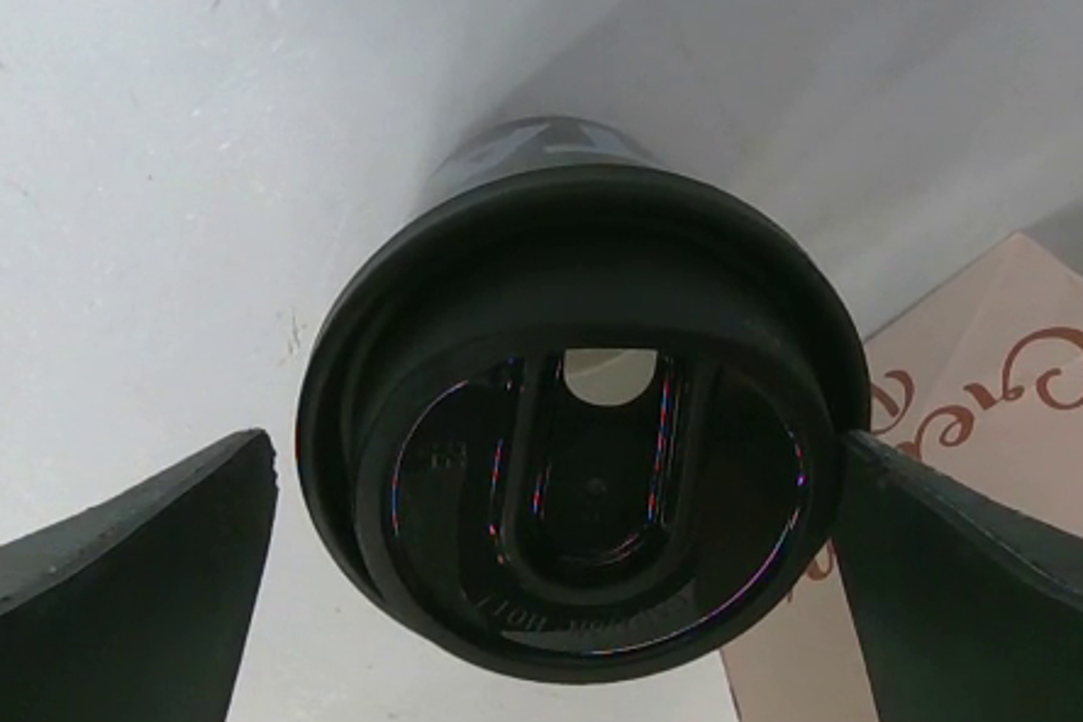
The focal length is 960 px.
Edge to edge, the black cup spans 7.6 centimeters.
From the lens, the black cup is about 12.8 centimeters away.
